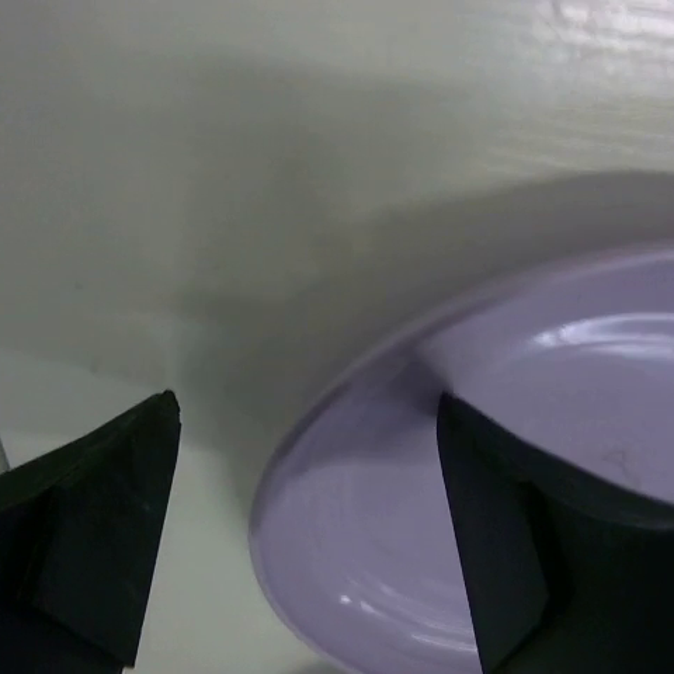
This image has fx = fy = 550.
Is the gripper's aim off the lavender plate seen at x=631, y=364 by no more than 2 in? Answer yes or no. No
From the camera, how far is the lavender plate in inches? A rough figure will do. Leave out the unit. 5
